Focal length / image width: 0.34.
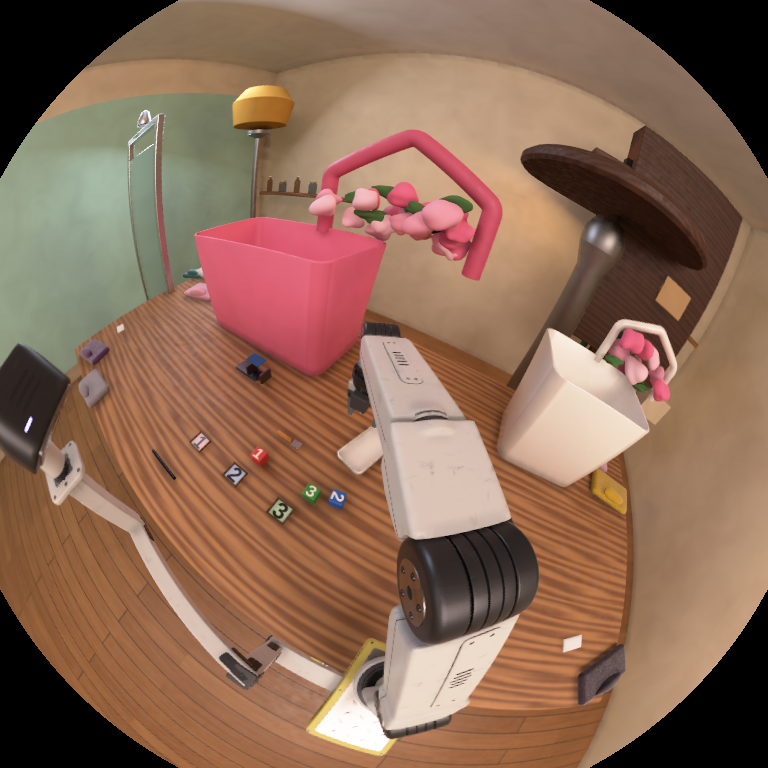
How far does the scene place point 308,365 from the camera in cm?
95.5

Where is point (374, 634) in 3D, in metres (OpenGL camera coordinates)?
(-0.023, -0.602, -0.426)

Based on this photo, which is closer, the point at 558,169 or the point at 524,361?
the point at 558,169

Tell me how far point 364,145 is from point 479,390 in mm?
2723

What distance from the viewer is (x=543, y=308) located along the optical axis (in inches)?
86.68

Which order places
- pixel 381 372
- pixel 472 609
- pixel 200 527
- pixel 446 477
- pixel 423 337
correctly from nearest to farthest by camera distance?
pixel 472 609, pixel 446 477, pixel 381 372, pixel 200 527, pixel 423 337

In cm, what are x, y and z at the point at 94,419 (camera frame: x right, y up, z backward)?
(-256.5, -31.5, -127.9)

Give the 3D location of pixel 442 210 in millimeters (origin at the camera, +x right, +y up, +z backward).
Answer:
(166, 492, -620)

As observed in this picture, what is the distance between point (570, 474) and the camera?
755 mm

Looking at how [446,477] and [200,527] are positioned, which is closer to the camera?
[446,477]

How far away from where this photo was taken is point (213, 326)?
1117mm

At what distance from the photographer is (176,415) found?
733 mm

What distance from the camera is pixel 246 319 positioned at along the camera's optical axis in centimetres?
96.7

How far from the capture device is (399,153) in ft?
6.185

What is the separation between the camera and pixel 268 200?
2786 mm

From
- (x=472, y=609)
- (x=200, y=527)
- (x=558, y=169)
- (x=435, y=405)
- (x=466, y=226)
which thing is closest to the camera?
(x=472, y=609)

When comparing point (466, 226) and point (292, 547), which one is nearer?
point (292, 547)

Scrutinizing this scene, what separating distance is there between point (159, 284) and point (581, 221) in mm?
3463

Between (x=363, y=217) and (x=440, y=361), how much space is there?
732 millimetres

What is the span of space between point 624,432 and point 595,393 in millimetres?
333

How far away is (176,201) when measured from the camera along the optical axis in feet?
5.615

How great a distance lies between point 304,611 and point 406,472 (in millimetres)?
598

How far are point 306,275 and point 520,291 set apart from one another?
89.86 inches
